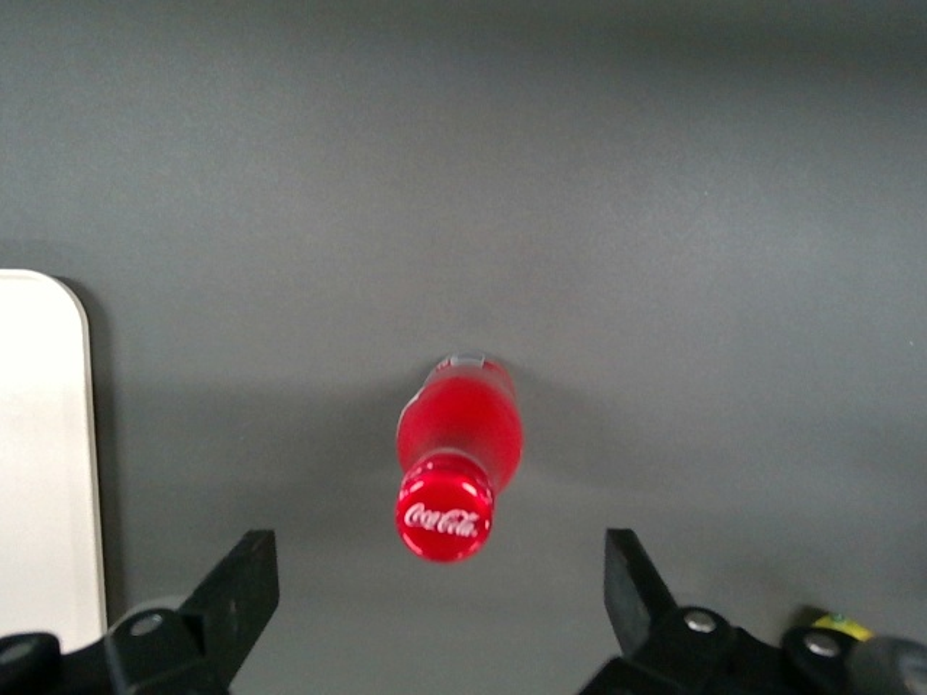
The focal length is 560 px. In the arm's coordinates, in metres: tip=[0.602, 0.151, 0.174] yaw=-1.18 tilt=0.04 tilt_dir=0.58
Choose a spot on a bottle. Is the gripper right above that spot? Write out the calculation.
Bottle: pixel (452, 456)
Going straight down, the gripper lands at: (435, 537)
Error right in the image ≈ 0.005 m
Error up in the image ≈ 0.021 m
Image right, in the arm's axes = (cos(yaw), sin(yaw)) = (cos(-1.18), sin(-1.18)) = (0.381, -0.925)
Image up, in the arm's axes = (-sin(yaw), cos(yaw)) = (0.925, 0.381)
Move = error right * image right + error up * image up = 0.005 * (0.381, -0.925) + 0.021 * (0.925, 0.381) = (0.021, 0.003) m
Target = tip + move = (0.602, 0.151) + (0.021, 0.003) = (0.623, 0.154) m
Length of the move = sqrt(0.021^2 + 0.003^2) = 0.021 m
Lined up (within 0.02 m)? 0.021 >= 0.02, so no
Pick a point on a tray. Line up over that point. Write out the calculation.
Tray: pixel (44, 451)
Going straight down, the gripper lands at: (435, 537)
Error right in the image ≈ -0.239 m
Error up in the image ≈ -0.016 m (measured parallel to the ground, though from here the point appears above the landing spot)
Image right, in the arm's axes = (cos(yaw), sin(yaw)) = (cos(-1.18), sin(-1.18)) = (0.381, -0.925)
Image up, in the arm's axes = (-sin(yaw), cos(yaw)) = (0.925, 0.381)
Move = error right * image right + error up * image up = -0.239 * (0.381, -0.925) + (-0.016) * (0.925, 0.381) = (-0.106, 0.215) m
Target = tip + move = (0.602, 0.151) + (-0.106, 0.215) = (0.496, 0.366) m
Length of the move = sqrt((-0.106)^2 + 0.215^2) = 0.240 m
Lined up before the move (within 0.02 m)? 0.240 >= 0.02, so no
